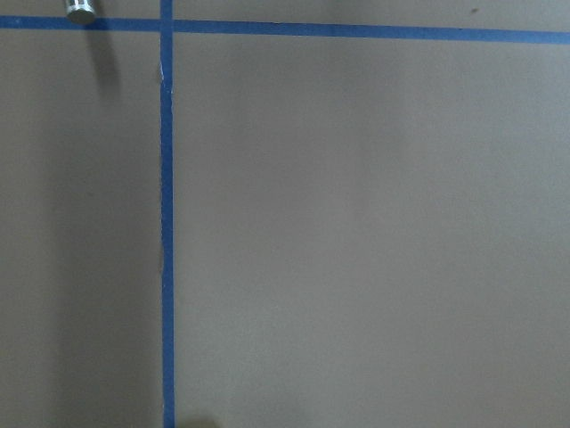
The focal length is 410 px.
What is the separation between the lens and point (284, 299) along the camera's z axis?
358 millimetres

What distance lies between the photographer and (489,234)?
1.204 feet

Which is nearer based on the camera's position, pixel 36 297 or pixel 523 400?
pixel 36 297

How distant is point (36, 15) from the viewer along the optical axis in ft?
1.085

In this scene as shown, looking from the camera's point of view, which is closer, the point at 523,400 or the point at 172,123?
the point at 172,123

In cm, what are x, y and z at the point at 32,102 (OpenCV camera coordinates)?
(-20.7, -9.0, 33.4)

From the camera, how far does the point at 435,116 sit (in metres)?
0.357

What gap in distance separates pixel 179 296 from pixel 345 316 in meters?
0.145

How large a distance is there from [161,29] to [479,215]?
31.4 centimetres

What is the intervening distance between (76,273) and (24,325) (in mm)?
62

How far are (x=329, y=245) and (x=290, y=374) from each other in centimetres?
11.8

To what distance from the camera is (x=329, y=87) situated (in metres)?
0.350

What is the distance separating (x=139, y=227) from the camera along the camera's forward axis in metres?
0.346

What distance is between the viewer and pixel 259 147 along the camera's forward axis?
1.145ft

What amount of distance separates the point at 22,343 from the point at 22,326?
15 mm

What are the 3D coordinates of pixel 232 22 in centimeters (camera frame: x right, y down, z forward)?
(-4.4, -15.7, 34.2)

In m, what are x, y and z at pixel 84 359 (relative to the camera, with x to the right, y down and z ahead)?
(-0.172, 0.125, 0.350)

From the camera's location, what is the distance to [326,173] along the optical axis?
13.94 inches

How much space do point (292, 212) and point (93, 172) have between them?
0.168m

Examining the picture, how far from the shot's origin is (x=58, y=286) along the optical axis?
345mm
